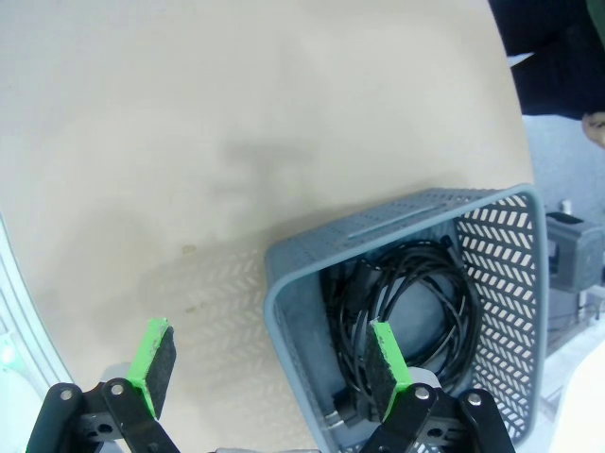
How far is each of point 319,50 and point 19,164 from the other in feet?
1.034

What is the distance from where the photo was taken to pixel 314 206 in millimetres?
317

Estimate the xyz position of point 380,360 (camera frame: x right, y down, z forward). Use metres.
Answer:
(0.027, 0.043, 0.113)

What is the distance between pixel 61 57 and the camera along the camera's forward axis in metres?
0.243

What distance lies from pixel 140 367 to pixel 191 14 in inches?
11.85

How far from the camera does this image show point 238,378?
0.335 m

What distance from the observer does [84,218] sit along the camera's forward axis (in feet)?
0.912

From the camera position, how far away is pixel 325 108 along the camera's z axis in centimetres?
30.1

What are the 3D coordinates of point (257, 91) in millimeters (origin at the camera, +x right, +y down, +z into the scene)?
(-40, -129, 288)

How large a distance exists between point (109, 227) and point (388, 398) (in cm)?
28.3

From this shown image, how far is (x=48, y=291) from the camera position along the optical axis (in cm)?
28.1

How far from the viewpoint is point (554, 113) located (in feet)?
1.965

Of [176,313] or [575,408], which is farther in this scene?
[575,408]

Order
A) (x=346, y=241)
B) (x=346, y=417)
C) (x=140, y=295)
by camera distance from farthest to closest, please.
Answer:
(x=346, y=417) → (x=140, y=295) → (x=346, y=241)

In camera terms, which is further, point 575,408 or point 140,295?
point 575,408

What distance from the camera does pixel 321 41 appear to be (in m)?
0.289

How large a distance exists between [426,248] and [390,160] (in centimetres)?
9.3

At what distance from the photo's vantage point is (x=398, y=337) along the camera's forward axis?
0.357 m

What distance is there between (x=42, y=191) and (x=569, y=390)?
87.5 cm

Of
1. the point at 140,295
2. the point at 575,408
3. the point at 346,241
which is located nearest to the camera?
the point at 346,241

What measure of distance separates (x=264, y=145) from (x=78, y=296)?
0.770 feet

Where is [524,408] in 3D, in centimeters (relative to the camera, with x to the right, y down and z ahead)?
(24.6, 19.1, 29.0)
